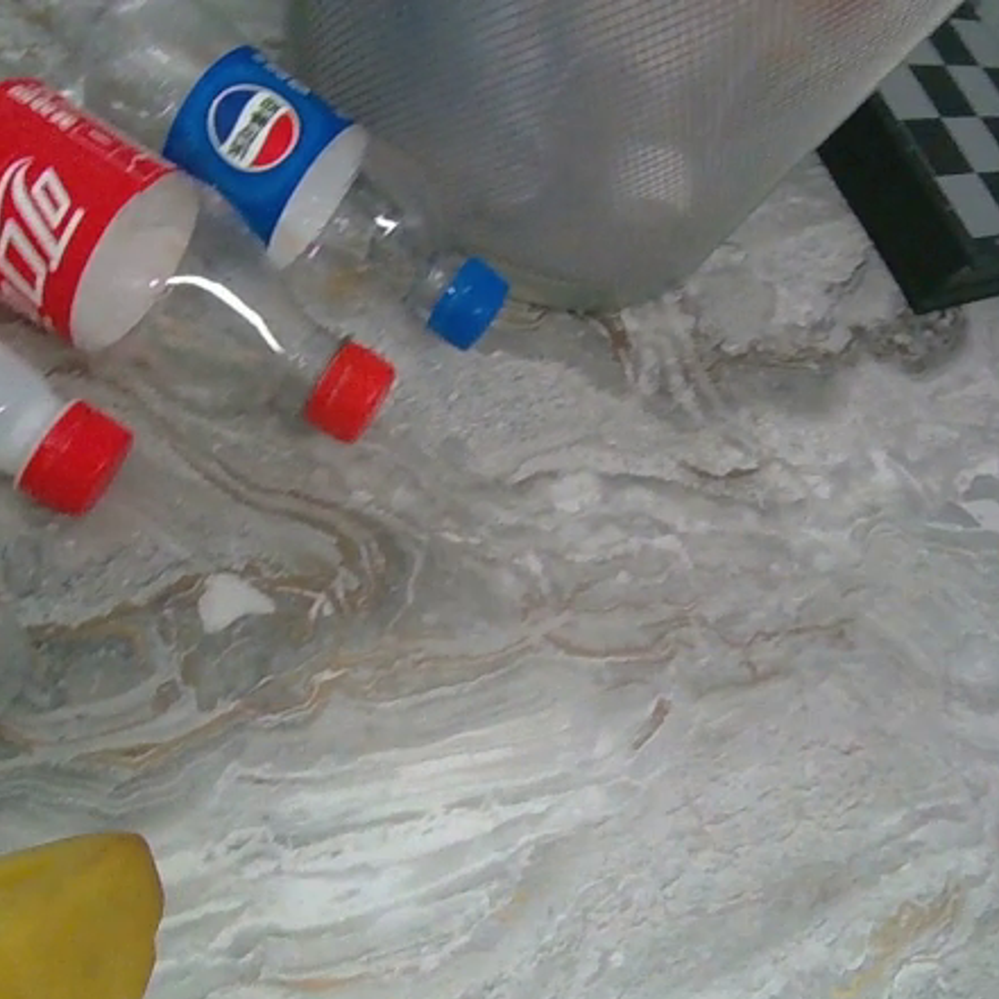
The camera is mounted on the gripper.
### To line the hand up with the red-label bottle located at (55, 205), how far left or right, and how far up or down in mm? No need to be exact.
Move the gripper 145 millimeters left and 52 millimeters up.

### how much distance between gripper fingers and the red cap located at (75, 460)
Report lengths in mm. No need to be exact.
I estimate 214 millimeters.

### In the wrist cam view, is the blue-label bottle located at (259, 139) up or down from where the gripper points, and by how much in mm? No need to be exact.
Approximately 67 millimeters up.

### Left or right: which way must the jaws travel to line up with the blue-label bottle located at (259, 139)?
Left, that's it.

